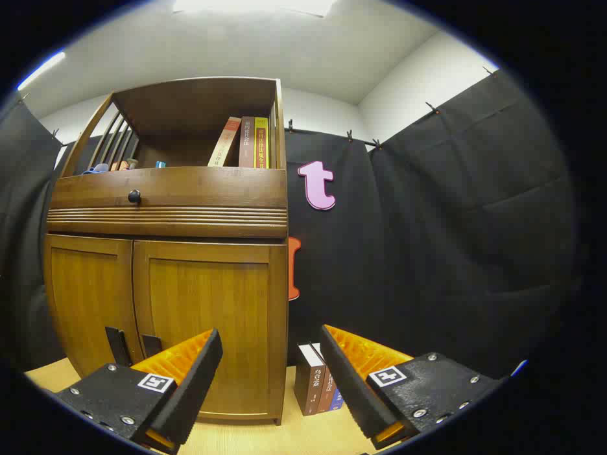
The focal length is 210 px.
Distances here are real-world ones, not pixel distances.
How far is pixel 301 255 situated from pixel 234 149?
19.37 inches

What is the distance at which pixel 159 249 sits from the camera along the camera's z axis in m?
0.281

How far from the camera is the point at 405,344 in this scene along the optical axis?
659 mm

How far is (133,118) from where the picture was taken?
0.498 metres

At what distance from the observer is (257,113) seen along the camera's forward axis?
644 millimetres

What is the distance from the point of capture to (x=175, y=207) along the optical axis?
11.92 inches

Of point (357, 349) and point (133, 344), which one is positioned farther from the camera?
point (133, 344)

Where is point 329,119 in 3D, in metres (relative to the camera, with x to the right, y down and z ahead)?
(0.291, -1.113, 1.680)

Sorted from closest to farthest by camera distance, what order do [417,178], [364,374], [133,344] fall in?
[364,374] → [133,344] → [417,178]

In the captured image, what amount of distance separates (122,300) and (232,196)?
29.5cm

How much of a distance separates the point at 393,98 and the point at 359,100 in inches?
24.79

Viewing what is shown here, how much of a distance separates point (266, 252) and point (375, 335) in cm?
79.8

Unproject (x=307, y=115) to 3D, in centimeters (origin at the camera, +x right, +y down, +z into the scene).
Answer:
(8.3, -110.9, 160.1)

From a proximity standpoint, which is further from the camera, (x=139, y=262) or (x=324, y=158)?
(x=324, y=158)

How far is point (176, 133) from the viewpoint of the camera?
26.32 inches

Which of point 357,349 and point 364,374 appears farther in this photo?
point 357,349

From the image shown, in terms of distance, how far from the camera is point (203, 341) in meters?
0.109

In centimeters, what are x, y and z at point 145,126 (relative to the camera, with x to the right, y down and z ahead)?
(-60.8, -48.6, 57.1)

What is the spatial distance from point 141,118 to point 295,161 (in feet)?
2.306

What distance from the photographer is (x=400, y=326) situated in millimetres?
722

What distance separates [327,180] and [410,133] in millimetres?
534

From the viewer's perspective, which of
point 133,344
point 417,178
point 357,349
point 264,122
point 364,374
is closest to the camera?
point 364,374

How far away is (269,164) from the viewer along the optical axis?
521 mm
